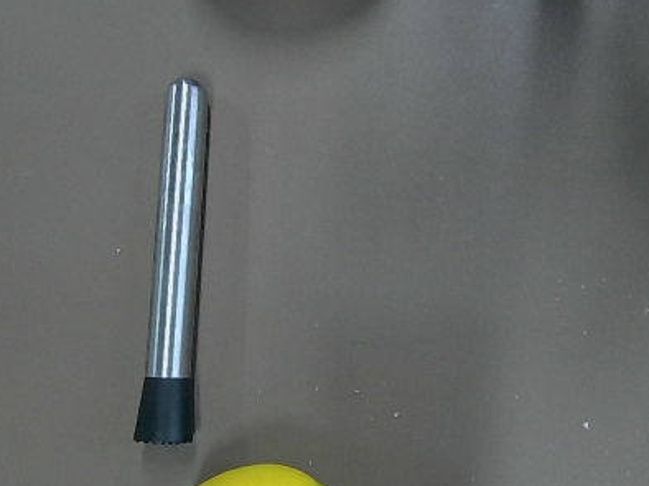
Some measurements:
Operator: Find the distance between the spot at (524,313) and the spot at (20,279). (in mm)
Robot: 299 mm
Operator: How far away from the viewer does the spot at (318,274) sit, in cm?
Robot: 42.8 cm from the camera.
